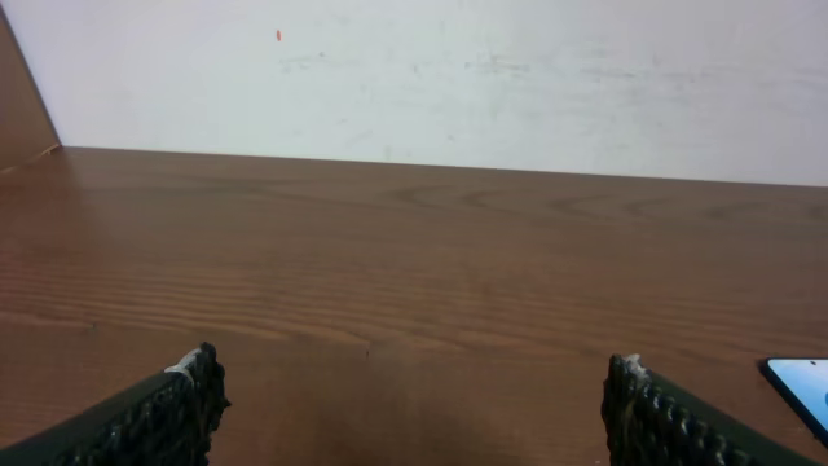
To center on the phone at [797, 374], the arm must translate right.
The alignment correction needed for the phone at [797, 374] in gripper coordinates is 27.1 centimeters to the right and 14.9 centimeters down.
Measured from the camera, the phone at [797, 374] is 29.7 centimeters away.
